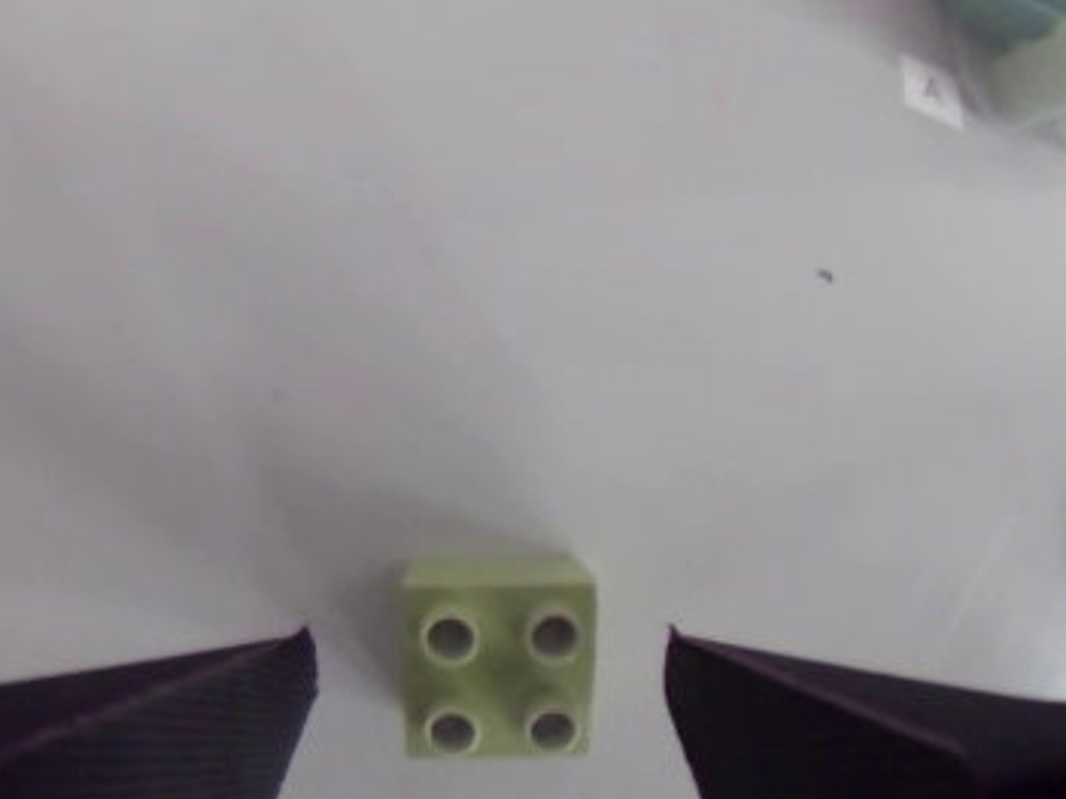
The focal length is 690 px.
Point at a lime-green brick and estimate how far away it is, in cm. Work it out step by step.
Location: (520, 678)
Opposite edges: (405, 657), (593, 657)
Apparent size = 593 - 405 = 188 px
Real size: about 3.0 cm
Distance = focal length * real size / apparent size = 690 * 3.0 / 188 = 11.0 cm
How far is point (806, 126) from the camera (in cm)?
12.0
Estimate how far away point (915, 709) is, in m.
0.054
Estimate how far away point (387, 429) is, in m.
0.124
